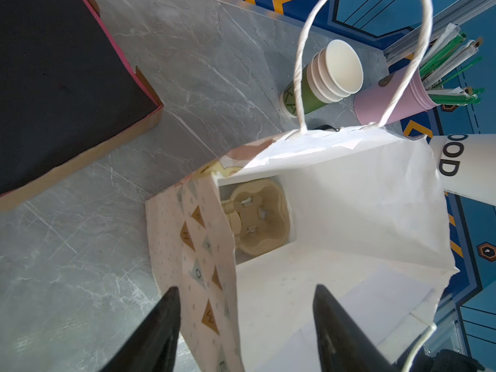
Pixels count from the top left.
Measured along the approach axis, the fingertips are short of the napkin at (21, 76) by 20.5 centimeters.
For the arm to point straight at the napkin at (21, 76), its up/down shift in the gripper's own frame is 6.2 centimeters up.
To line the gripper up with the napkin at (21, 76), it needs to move 25.2 centimeters to the left.
